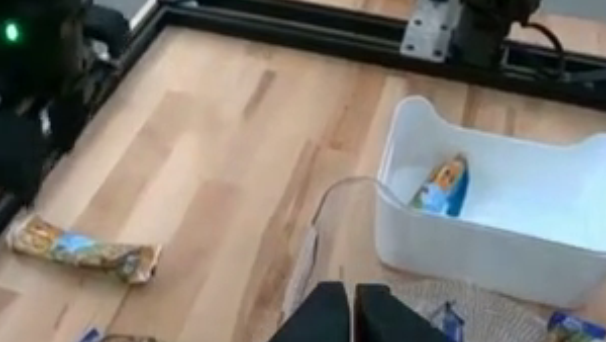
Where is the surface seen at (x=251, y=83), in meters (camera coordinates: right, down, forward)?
(-0.056, -0.093, 0.712)

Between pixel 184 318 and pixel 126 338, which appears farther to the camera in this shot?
pixel 184 318

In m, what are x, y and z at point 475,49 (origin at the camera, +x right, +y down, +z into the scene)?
(0.187, -0.131, 0.721)

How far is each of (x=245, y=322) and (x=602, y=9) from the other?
2.249 meters

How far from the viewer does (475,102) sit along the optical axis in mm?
708

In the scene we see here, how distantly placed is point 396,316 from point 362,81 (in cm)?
64.7

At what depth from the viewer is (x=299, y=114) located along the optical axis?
2.229 feet

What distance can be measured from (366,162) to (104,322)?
11.17 inches

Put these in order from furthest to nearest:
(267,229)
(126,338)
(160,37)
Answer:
(160,37), (267,229), (126,338)

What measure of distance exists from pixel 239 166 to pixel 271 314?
6.58 inches

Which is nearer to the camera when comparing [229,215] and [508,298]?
[508,298]

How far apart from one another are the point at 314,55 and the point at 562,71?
0.274 meters

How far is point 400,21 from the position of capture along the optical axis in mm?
787

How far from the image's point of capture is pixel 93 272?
0.526 m

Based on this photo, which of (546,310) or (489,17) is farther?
(489,17)

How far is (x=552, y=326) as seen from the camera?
482 millimetres

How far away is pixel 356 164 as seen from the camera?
24.85 inches

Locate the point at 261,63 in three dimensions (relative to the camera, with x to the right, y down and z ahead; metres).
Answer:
(-0.047, -0.119, 0.740)

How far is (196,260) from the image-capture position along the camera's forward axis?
1.778ft

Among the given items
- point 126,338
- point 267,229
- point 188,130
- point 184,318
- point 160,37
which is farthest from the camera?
point 160,37

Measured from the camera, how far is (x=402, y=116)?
56.8 cm

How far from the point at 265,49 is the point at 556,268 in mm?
416

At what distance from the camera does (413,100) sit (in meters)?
0.577
